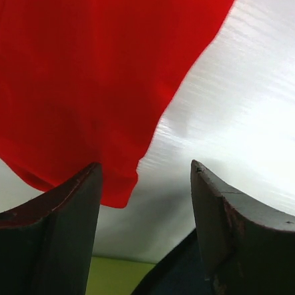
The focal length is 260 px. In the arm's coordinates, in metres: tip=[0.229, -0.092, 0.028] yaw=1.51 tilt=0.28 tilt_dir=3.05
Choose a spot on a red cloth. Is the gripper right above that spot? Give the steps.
Red cloth: at (60, 75)
Where the gripper would land: (145, 153)
Offset right in the picture ≈ -0.041 m
Offset up in the picture ≈ 0.053 m
Picture right, in the arm's axes = (cos(yaw), sin(yaw)) = (cos(1.51), sin(1.51)) = (0.061, 0.998)
Picture up, in the arm's axes = (-sin(yaw), cos(yaw)) = (-0.998, 0.061)
Move = offset right × picture right + offset up × picture up = -0.041 × (0.061, 0.998) + 0.053 × (-0.998, 0.061) = (-0.055, -0.038) m
Goal = tip + move = (0.229, -0.092) + (-0.055, -0.038) = (0.174, -0.130) m
Length of the move = √((-0.055)² + (-0.038)²) = 0.067 m
Lined up (within 0.02 m)? 0.067 ≥ 0.02, so no
